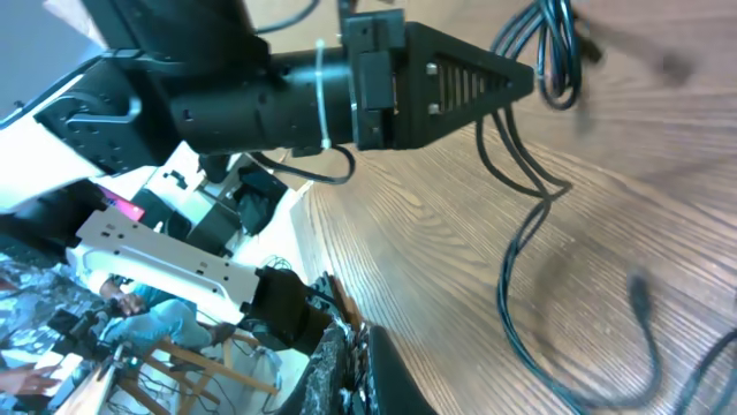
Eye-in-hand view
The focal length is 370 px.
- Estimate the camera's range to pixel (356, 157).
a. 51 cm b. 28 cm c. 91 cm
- c. 91 cm
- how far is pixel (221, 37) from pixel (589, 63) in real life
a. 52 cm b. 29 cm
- a. 52 cm
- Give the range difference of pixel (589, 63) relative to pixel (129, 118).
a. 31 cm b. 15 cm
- a. 31 cm
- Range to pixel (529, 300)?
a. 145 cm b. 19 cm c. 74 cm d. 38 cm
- d. 38 cm
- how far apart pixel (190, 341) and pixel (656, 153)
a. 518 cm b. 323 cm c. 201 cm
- c. 201 cm
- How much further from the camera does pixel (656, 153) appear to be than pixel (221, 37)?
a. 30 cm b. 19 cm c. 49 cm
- b. 19 cm
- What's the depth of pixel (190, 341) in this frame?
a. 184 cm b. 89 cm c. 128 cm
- a. 184 cm
